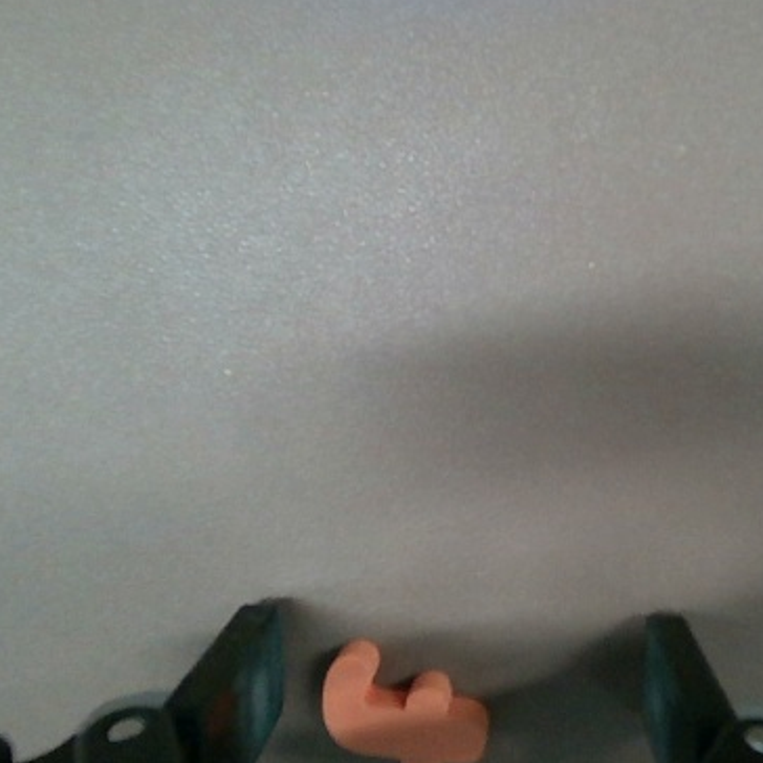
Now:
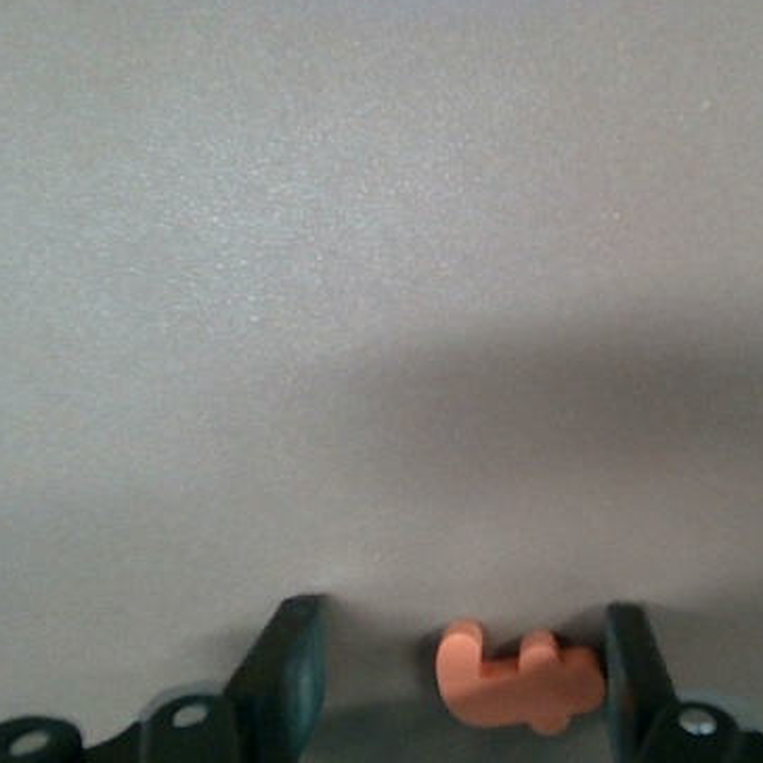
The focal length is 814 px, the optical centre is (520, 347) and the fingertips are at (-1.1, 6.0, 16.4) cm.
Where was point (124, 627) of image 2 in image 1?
[74, 636]
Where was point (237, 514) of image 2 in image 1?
[206, 517]
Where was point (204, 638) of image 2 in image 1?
[156, 646]
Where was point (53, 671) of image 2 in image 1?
out of view
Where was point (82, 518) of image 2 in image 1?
[50, 522]
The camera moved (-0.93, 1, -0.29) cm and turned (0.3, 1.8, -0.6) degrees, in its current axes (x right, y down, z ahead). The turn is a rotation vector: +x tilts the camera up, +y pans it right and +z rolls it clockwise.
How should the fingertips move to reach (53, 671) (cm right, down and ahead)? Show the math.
In image 1: out of view, so can't triangulate
Depth by eye ~ 15.6 cm
Right of the camera ~ -9.1 cm
Down from the camera ~ 6.3 cm
From the fingertips = (right, down, depth) - fingertips = (-9.1, 6.3, 15.6) - (-1.1, 6.0, 16.4) = (-8.0, 0.3, -0.8) cm
If I closed now, would that point be between the fingertips? no
